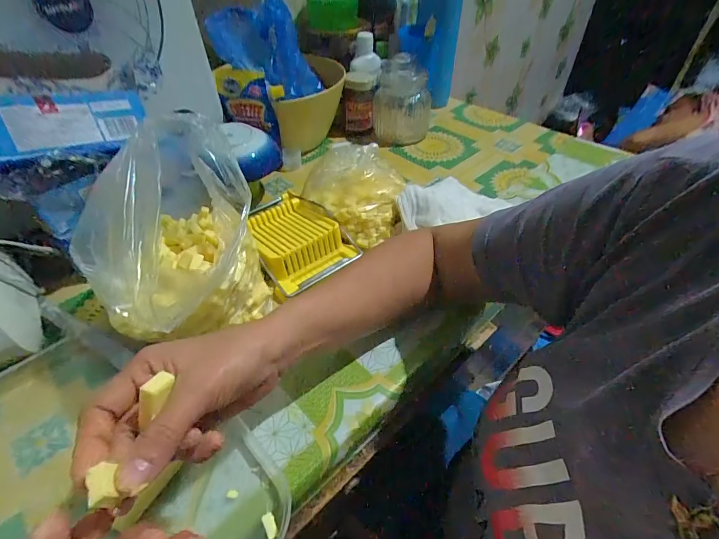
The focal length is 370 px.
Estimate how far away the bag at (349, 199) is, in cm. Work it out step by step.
Edge pixels: (314, 164), (393, 234)
Physical size ≈ 15.1 cm
Size in pixels = √((393 - 314)² + (234 - 164)²) = 106 px
Depth = focal length × physical size / size in pixels = 370 × 15.1 / 106 = 52.7 cm
